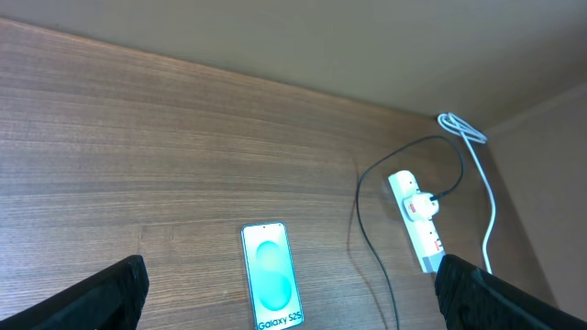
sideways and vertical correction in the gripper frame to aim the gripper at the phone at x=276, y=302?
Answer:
You'd move 0.9 in left and 10.9 in down.
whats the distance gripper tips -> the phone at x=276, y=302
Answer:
13.8 in, roughly.
